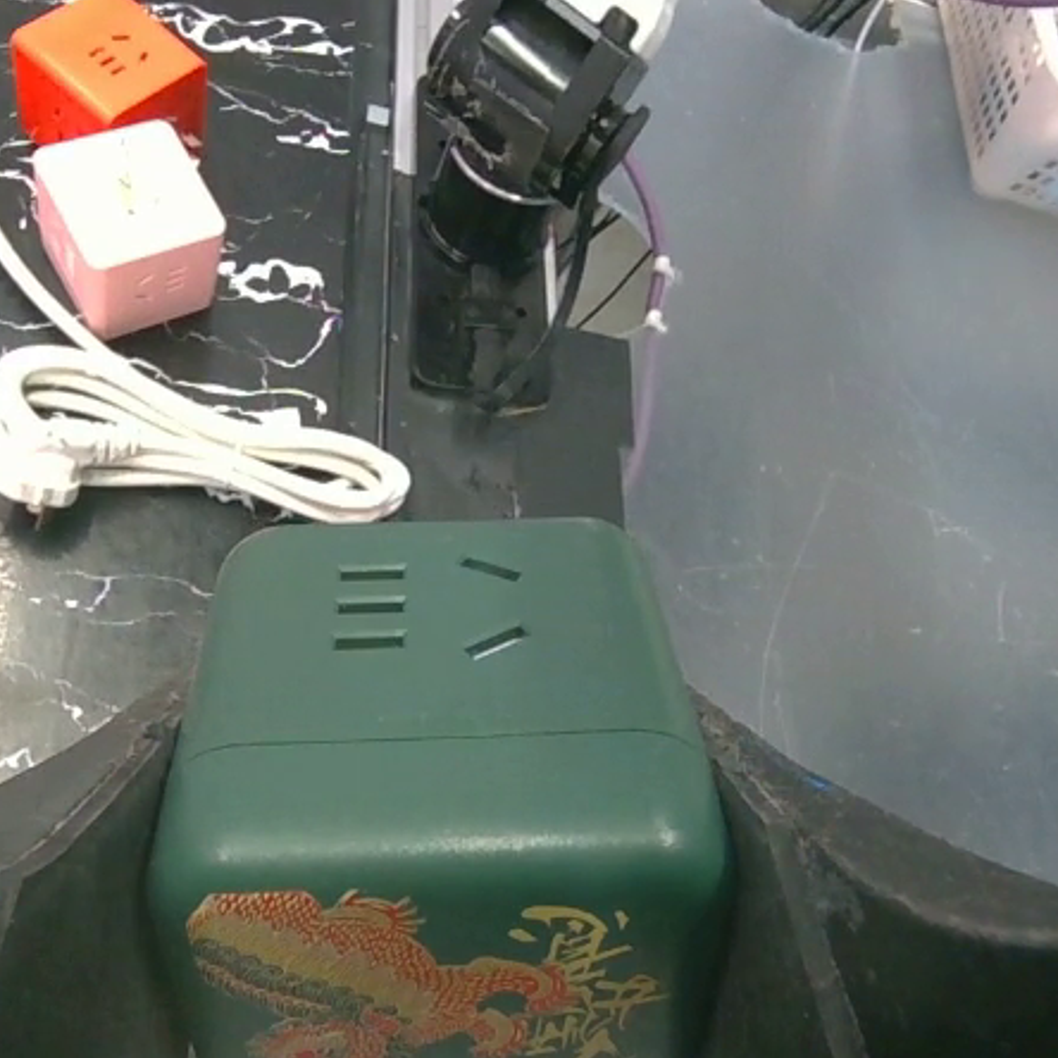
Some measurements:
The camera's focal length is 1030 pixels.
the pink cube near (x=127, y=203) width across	2.8 inches
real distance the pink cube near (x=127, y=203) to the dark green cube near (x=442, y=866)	15.4 inches
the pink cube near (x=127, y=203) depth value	16.4 inches
